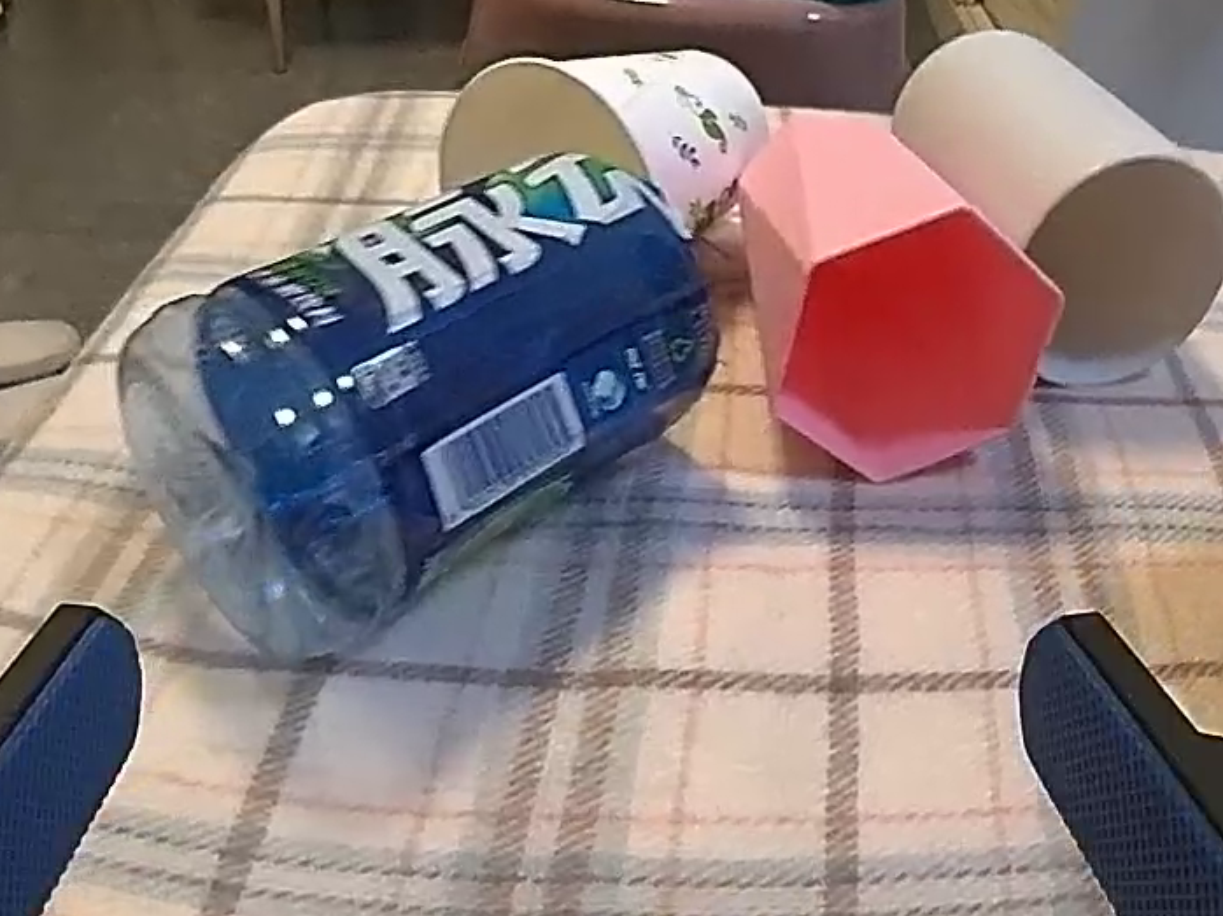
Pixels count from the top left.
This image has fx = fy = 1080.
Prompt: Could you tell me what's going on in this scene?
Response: Several containers are lying on their sides on a cloth-covered table: a clear bottle with a blue label, a pink angular cup and two pale round cups. Two dark gripper fingers reach in from the lower corners, with nothing held between them.

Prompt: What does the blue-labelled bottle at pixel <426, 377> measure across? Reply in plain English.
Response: About 2.4 in.

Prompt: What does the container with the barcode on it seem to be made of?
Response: It seems to be made of clear plastic.

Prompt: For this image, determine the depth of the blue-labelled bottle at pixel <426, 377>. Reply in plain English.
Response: It's roughly 7.1 in from the lens.

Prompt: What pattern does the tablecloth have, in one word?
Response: Plaid

